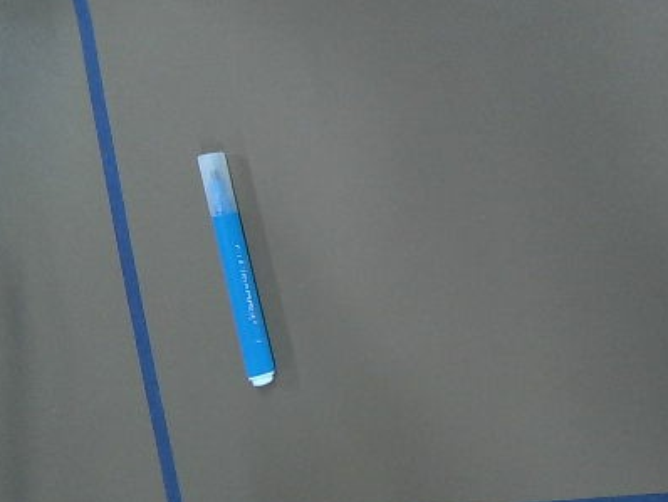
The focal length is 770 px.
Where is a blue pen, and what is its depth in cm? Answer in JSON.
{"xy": [249, 316], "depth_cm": 43.4}
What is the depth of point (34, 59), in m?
0.480
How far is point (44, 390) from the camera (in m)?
0.490
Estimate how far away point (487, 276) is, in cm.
40.3
